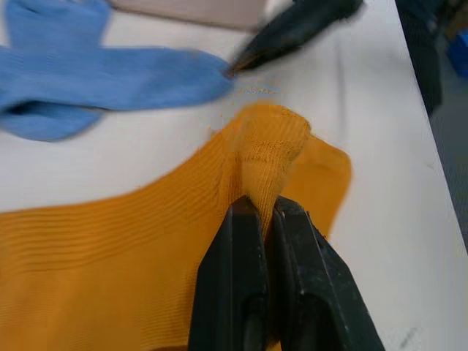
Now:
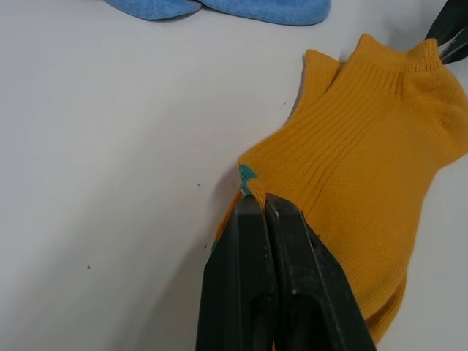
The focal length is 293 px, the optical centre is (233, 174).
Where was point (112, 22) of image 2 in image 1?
[15, 153]
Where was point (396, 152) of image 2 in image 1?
hidden
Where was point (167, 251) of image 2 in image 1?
out of view
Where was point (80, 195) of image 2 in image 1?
out of view
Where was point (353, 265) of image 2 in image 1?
out of view
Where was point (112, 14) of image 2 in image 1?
[15, 144]
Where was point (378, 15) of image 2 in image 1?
[283, 68]
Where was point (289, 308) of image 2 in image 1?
on the gripper
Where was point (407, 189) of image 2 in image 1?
hidden
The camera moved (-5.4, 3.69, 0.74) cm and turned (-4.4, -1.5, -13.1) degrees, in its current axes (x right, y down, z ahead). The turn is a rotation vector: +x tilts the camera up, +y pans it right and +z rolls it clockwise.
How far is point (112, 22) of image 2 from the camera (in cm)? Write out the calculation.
Same point in image 1: (15, 153)
Lens distortion: small
Corrected for the turn = (15, 153) rotated by (4.4, 1.5, 13.1) degrees = (36, 83)
Parallax in x = 36 - 112 = -76 px
Pixels from centre = 36 - 233 = -197 px
Depth = (focal length * move right - pixels from centre * move ahead) / parallax = (293 * (-5.4) - (-197) * 0.74) / (-76) = (-1582.2 - (-145.78)) / (-76) = -1436.42 / (-76) = 18.9 cm
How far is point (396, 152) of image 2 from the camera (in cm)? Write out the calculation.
Same point in image 1: hidden, so can't triangulate
Estimated depth ≈ 14.7 cm
